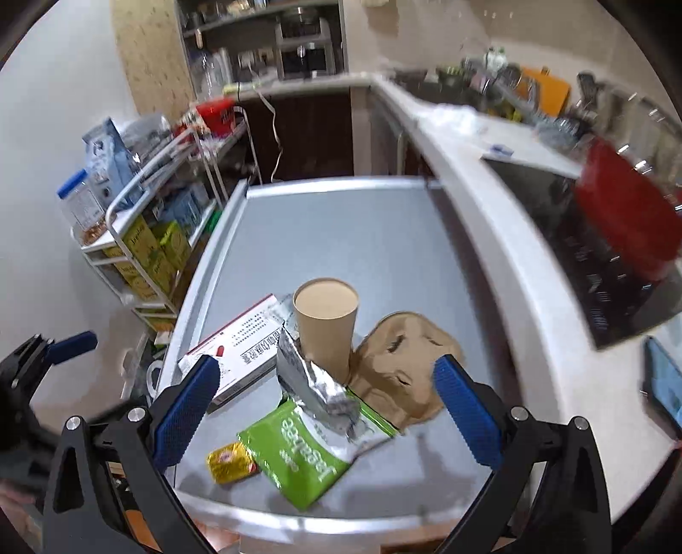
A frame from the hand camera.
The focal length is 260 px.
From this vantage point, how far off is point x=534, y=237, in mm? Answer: 192 millimeters.
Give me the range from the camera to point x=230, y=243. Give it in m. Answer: 0.404 meters.
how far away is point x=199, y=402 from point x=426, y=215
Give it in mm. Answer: 413 millimeters.
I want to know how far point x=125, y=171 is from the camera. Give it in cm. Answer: 43.7 centimeters.
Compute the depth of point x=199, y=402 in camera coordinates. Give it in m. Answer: 0.084 meters.
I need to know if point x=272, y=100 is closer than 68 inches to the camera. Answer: Yes.
